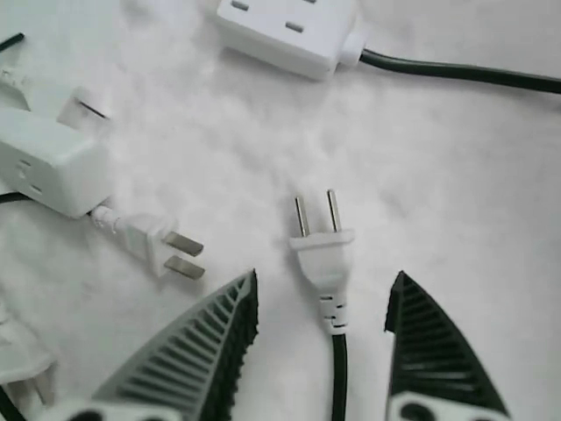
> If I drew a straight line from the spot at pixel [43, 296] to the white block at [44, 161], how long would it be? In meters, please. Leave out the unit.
0.060
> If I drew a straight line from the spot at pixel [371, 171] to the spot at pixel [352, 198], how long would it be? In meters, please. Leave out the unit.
0.012
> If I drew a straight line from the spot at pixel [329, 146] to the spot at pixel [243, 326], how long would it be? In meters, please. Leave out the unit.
0.073
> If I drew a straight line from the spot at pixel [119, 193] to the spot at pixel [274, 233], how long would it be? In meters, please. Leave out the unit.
0.065
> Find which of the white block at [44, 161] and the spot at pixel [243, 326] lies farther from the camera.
white block at [44, 161]
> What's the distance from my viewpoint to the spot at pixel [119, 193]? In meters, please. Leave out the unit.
0.161
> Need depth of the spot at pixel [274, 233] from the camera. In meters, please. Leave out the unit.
0.152
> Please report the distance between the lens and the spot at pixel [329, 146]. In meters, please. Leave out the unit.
0.150
